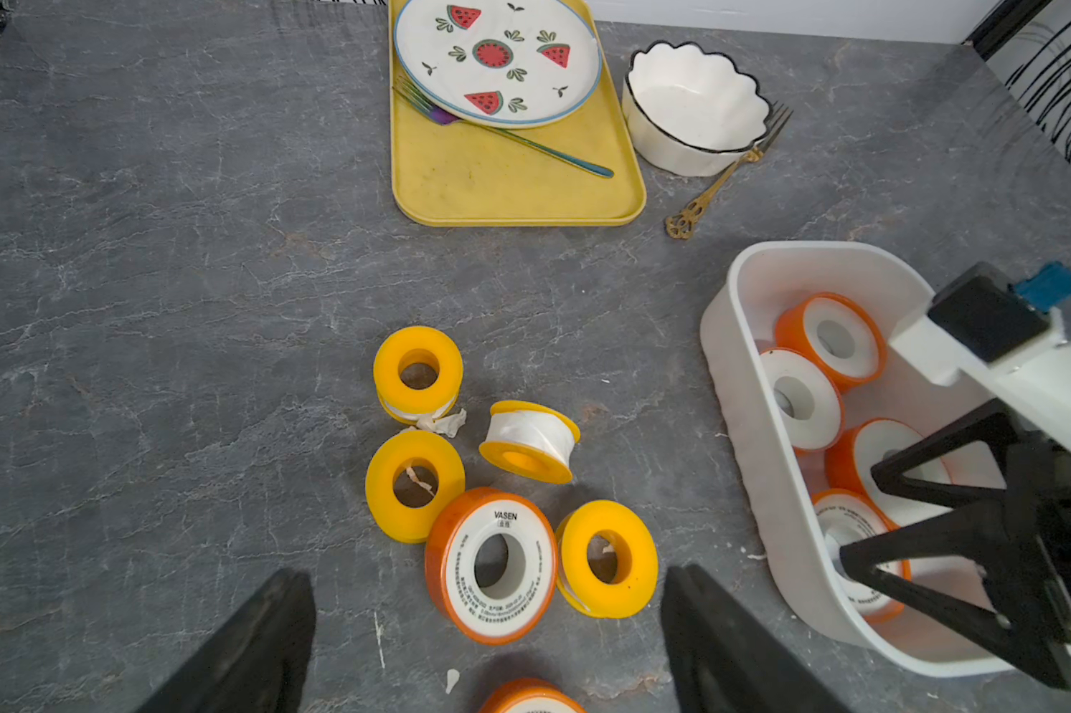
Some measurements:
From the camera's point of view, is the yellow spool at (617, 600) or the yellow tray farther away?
the yellow tray
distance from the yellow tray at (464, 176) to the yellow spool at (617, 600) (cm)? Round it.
32 centimeters
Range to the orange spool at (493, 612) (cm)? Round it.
25 centimeters
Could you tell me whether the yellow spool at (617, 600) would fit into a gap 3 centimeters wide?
nope
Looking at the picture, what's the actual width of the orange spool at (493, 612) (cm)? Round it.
7 centimeters
